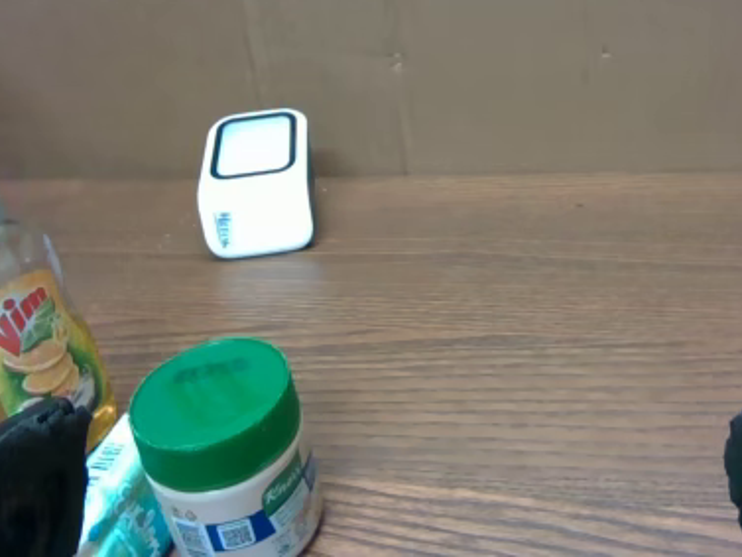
Which would be the incorrect pick if the instruction was 'take the one on the left in this view', the green-lidded white plastic jar or the bottle at pixel (6, 323)?
the green-lidded white plastic jar
If this image were displayed normally, would the bottle at pixel (6, 323) show up on the left or right half?
left
The green-lidded white plastic jar would fall on which page of a book spread, left or right, if the image is printed as-is?
left
Turn the image a quarter turn counterclockwise. Which of the green-lidded white plastic jar or the bottle at pixel (6, 323) would then be further right?
the green-lidded white plastic jar
If a loop walks image rows from top to bottom, which of the green-lidded white plastic jar or the bottle at pixel (6, 323) does it hit last?
the green-lidded white plastic jar
